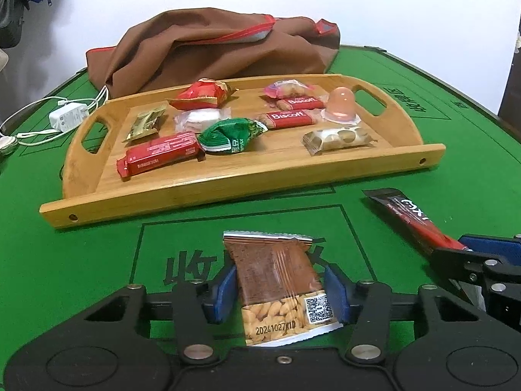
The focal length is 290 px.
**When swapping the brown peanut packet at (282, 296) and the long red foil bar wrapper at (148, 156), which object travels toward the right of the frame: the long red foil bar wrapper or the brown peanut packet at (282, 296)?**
the long red foil bar wrapper

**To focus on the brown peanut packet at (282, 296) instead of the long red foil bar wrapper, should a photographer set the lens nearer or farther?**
nearer

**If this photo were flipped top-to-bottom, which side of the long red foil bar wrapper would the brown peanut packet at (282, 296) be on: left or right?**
right

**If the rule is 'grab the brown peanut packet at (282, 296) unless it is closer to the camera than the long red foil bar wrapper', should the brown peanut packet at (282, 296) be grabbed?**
no

